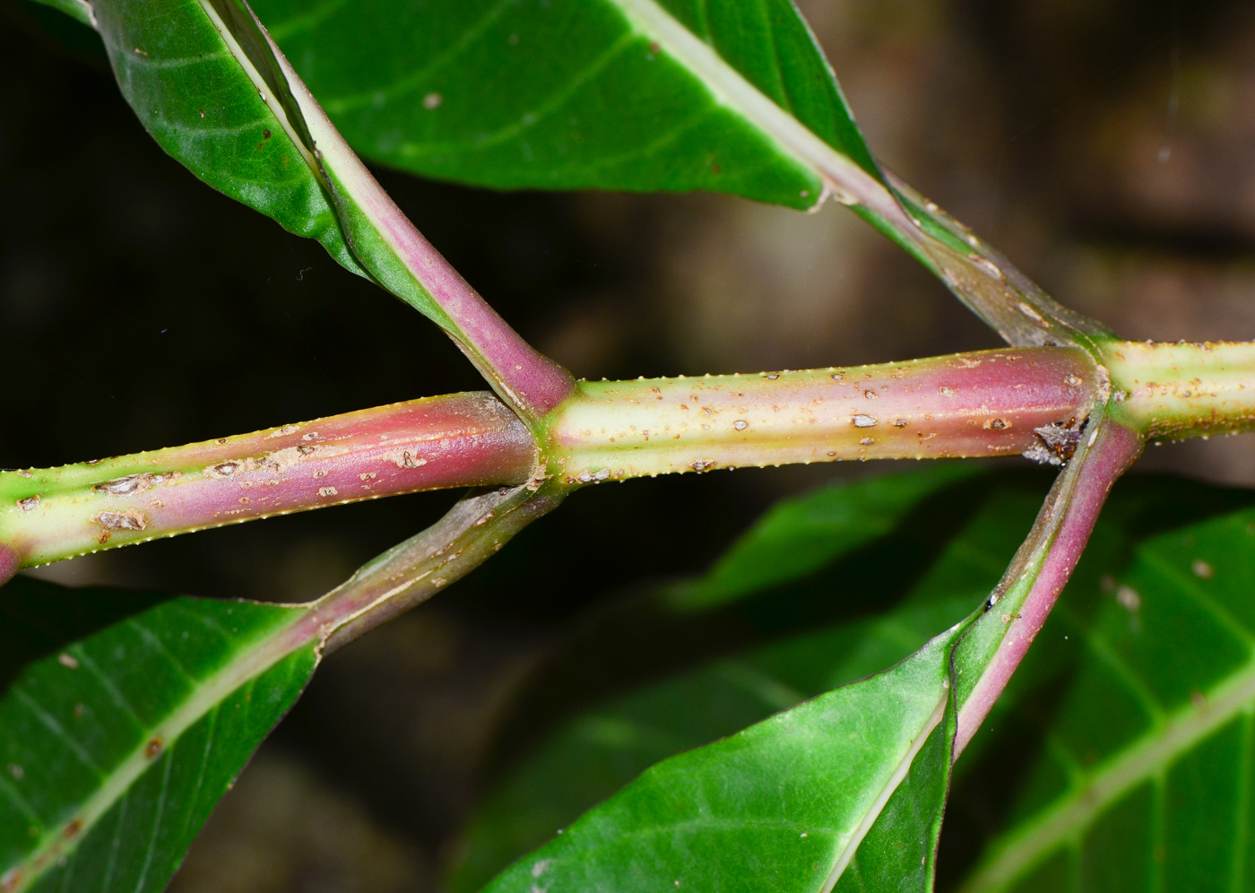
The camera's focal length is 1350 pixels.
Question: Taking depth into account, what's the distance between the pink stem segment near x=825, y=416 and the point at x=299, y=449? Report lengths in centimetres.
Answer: 3 centimetres.

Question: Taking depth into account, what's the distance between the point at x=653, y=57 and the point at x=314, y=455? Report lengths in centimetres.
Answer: 4 centimetres.

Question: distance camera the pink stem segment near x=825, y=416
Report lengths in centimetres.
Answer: 8 centimetres.

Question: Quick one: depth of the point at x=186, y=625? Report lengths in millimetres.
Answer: 86 millimetres.

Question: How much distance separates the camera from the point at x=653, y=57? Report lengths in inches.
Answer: 4 inches.

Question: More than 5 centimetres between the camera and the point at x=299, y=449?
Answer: Yep.

